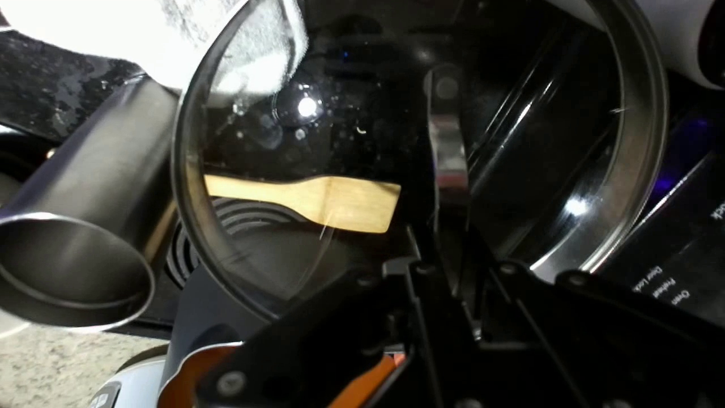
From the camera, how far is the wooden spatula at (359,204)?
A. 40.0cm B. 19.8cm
A
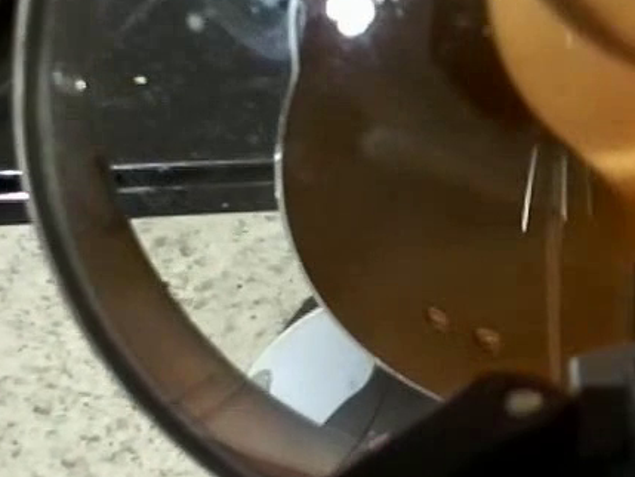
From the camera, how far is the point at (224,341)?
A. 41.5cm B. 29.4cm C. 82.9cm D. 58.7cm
D
